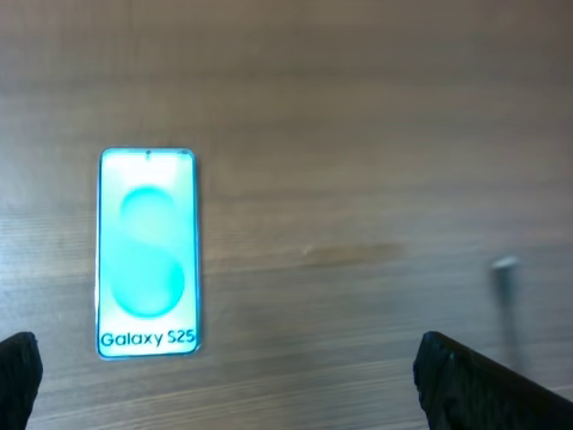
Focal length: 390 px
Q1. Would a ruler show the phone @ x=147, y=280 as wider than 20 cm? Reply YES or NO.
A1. NO.

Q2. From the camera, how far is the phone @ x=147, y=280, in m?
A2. Approx. 0.271 m.

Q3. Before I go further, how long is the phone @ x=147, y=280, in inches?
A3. Approx. 5.8 in.

